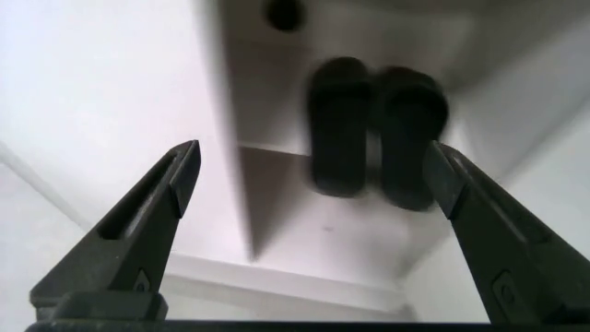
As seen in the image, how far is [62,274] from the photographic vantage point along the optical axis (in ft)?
0.210

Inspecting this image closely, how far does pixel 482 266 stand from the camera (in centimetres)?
8.8

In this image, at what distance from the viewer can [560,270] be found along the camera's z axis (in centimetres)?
6.7

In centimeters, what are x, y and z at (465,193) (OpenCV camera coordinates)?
(5.6, 0.9, 9.8)

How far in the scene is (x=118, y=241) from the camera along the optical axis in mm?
73

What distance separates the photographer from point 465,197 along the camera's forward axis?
98mm

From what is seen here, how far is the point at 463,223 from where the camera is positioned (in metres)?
0.099

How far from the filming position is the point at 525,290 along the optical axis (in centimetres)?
7.1

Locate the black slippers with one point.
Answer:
(411, 129)

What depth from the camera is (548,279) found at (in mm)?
65
